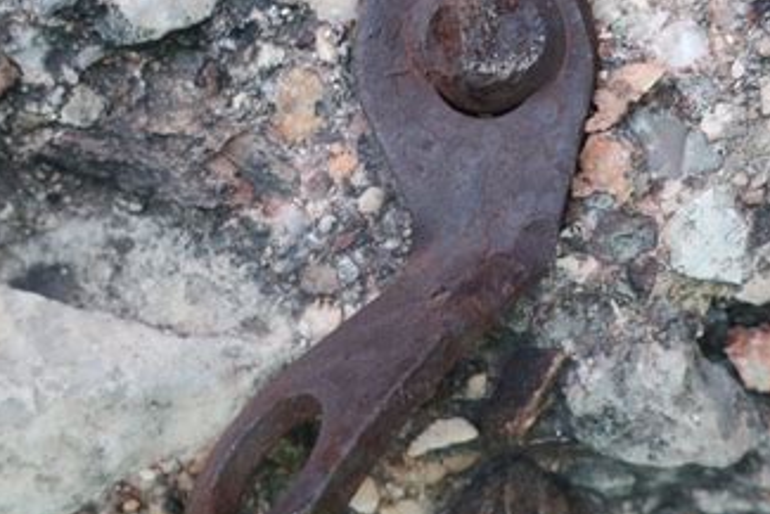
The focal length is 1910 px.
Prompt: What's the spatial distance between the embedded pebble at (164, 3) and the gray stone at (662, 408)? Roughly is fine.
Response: 4 in

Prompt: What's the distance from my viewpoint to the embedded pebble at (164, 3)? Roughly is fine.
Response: 12 in

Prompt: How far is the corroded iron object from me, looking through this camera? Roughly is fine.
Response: 12 in

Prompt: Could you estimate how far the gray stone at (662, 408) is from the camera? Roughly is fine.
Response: 12 in

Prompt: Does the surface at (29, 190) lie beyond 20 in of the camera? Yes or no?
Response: No

